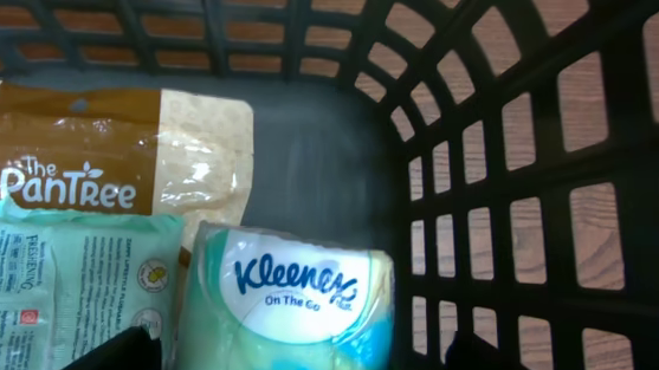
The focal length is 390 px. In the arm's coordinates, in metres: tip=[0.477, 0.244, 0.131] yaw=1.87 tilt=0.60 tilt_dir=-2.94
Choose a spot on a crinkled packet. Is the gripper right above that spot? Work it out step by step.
Crinkled packet: at (122, 151)
Spot straight below the gripper: (289, 349)
Offset right in the image ≈ -0.070 m
Offset up in the image ≈ 0.070 m
Image right, in the arm's axes = (cos(yaw), sin(yaw)) = (cos(1.87), sin(1.87)) = (-0.295, 0.956)
Image up, in the arm's axes = (-sin(yaw), cos(yaw)) = (-0.956, -0.295)
Move = offset right × image right + offset up × image up = -0.070 × (-0.295, 0.956) + 0.070 × (-0.956, -0.295) = (-0.046, -0.088) m
Target = tip + move = (0.477, 0.244) + (-0.046, -0.088) = (0.431, 0.156) m
Distance to move = √((-0.046)² + (-0.088)²) = 0.099 m
Lined up (within 0.02 m)? 0.099 ≥ 0.02, so no
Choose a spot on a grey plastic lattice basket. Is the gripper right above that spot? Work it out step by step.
Grey plastic lattice basket: at (335, 155)
Spot straight below the gripper: (289, 349)
Offset right in the image ≈ 0.030 m
Offset up in the image ≈ 0.082 m
Image right, in the arm's axes = (cos(yaw), sin(yaw)) = (cos(1.87), sin(1.87)) = (-0.295, 0.956)
Image up, in the arm's axes = (-sin(yaw), cos(yaw)) = (-0.956, -0.295)
Move = offset right × image right + offset up × image up = 0.030 × (-0.295, 0.956) + 0.082 × (-0.956, -0.295) = (-0.087, 0.004) m
Target = tip + move = (0.477, 0.244) + (-0.087, 0.004) = (0.390, 0.248) m
Distance to move = √((-0.087)² + 0.004²) = 0.087 m
Lined up (within 0.02 m)? 0.087 ≥ 0.02, so no
